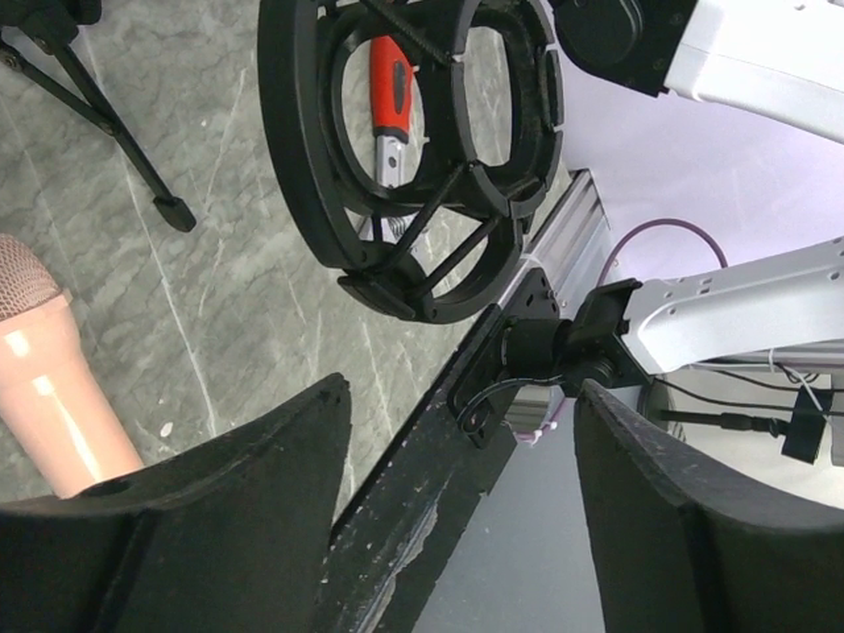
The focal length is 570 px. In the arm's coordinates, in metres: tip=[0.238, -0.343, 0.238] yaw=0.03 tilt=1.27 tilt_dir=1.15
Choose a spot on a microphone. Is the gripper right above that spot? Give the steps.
Microphone: pixel (3, 330)
Where the gripper would land: (102, 389)
Gap right in the picture ~ -0.053 m
Gap up in the picture ~ 0.021 m
Picture right, in the arm's axes = (cos(yaw), sin(yaw)) = (cos(0.03), sin(0.03)) = (1.000, 0.030)
Picture up, in the arm's axes = (-sin(yaw), cos(yaw)) = (-0.030, 1.000)
Move = gap right * picture right + gap up * picture up = -0.053 * (1.000, 0.030) + 0.021 * (-0.030, 1.000) = (-0.054, 0.019) m
Goal = tip + move = (0.238, -0.343) + (-0.054, 0.019) = (0.184, -0.324) m
Distance to move = sqrt((-0.054)**2 + 0.019**2) = 0.057 m
Lined up (within 0.02 m)? 0.057 >= 0.02, so no
